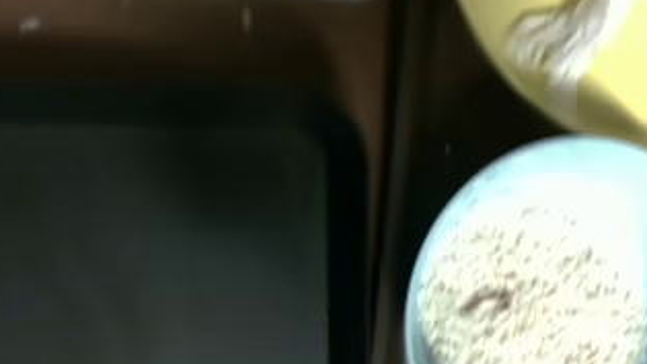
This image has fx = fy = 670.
Q1. The spot at pixel (x=220, y=229) is how far from the spot at pixel (x=559, y=159), in millimetres? Roughly is fine. Just the number.
A1. 125

Q2. i need the depth for the spot at pixel (x=220, y=229)
(in millimetres) Roughly is fine. Just the number.
A2. 246

Q3. What's the depth of the spot at pixel (x=633, y=221) in this frame, in millimetres? Roughly is fine. Just the number.
A3. 248

Q4. Say the depth of the spot at pixel (x=502, y=75). (in millimetres) Roughly is fine. Just the number.
A4. 241

